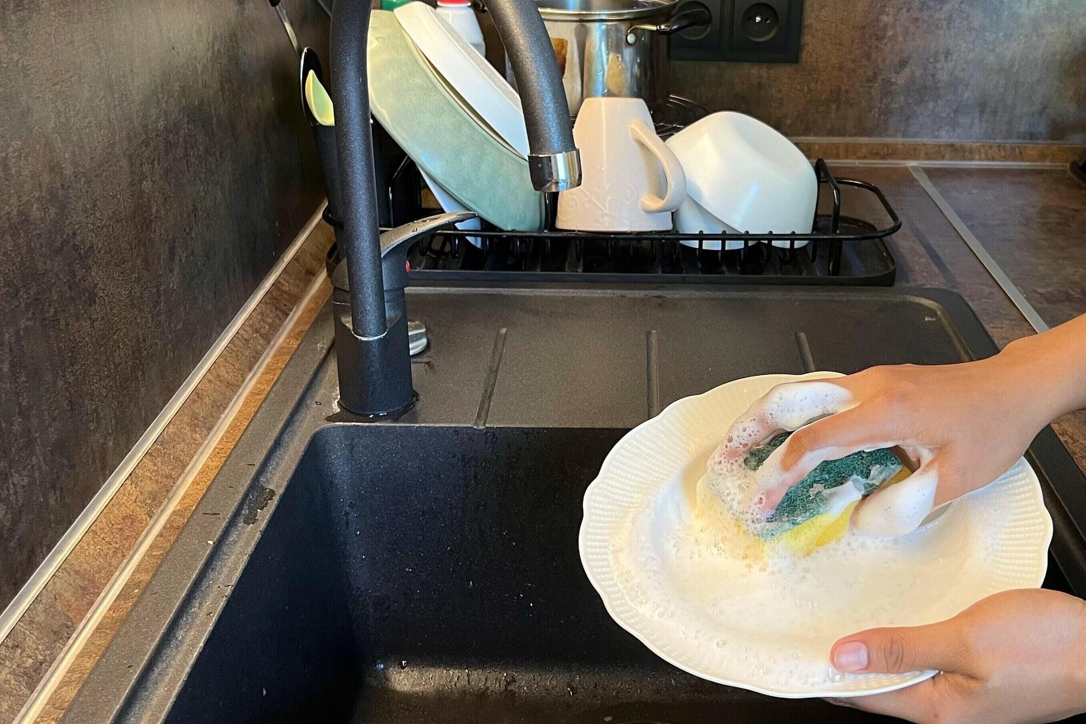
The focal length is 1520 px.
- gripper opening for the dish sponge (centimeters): 6.6
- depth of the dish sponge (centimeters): 87.3
